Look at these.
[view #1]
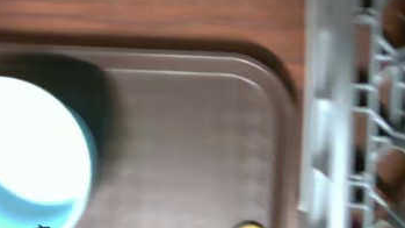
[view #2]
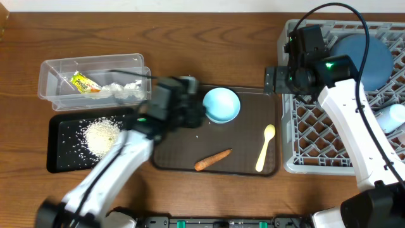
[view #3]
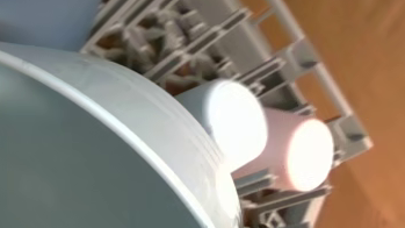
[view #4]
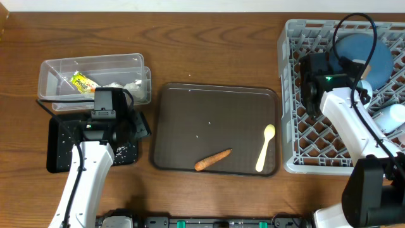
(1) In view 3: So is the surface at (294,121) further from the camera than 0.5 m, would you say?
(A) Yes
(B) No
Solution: B
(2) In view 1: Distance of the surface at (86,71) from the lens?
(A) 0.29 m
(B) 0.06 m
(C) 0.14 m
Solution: A
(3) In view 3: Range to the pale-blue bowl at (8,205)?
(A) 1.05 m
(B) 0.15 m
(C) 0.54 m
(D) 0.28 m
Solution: B
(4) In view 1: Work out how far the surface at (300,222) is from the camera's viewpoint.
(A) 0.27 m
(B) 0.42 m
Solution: A
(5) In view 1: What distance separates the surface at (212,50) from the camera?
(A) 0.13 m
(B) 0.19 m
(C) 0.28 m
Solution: C
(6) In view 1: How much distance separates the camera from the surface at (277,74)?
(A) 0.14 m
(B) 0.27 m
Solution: B
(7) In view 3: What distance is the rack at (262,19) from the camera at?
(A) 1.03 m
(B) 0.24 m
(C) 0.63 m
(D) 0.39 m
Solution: D
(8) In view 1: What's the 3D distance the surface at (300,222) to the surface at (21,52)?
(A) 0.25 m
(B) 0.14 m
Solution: A
